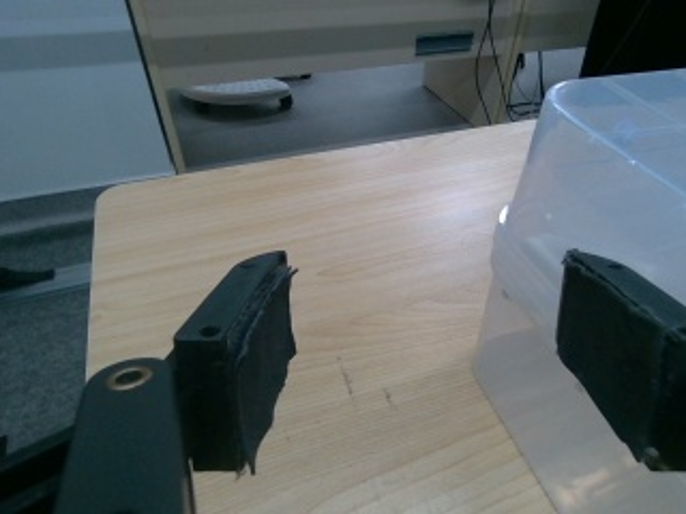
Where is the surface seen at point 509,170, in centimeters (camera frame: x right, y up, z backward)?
(17.8, 9.3, -48.6)

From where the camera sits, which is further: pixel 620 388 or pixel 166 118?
pixel 166 118

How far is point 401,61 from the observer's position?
150.3 centimetres

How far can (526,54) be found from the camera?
1.795m

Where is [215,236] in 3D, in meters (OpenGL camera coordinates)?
(-0.107, 0.017, -0.402)

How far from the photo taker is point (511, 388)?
10.03 inches

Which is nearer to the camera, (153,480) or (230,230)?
(153,480)

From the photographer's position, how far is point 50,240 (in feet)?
4.379

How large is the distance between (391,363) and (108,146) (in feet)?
4.291

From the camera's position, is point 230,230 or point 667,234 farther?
point 230,230

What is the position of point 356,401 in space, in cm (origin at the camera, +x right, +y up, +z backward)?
(0.9, -8.8, -28.4)

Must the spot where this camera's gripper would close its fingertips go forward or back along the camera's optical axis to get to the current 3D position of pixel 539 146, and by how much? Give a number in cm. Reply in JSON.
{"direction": "forward", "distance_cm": 8.1}

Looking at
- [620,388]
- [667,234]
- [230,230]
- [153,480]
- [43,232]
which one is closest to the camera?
[153,480]

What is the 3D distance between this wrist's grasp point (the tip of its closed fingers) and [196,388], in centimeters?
5.9

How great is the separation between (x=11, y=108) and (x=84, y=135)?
0.162 metres

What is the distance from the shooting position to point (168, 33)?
48.99 inches

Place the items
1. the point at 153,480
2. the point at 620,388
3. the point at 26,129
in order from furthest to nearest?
1. the point at 26,129
2. the point at 620,388
3. the point at 153,480

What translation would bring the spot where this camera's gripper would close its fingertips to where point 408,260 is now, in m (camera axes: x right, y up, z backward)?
(0.036, 0.005, -0.267)

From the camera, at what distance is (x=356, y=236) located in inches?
15.83

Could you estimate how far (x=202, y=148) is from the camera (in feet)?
5.659

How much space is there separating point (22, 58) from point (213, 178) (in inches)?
39.67

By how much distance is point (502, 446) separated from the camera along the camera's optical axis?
0.850 ft

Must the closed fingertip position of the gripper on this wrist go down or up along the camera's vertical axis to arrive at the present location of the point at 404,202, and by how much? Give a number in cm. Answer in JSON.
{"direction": "up", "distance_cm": 5.9}

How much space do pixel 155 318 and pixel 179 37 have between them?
1153 millimetres

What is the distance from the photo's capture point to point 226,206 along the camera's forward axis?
17.14 inches

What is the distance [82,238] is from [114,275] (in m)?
1.117

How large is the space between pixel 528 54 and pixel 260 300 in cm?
203.9
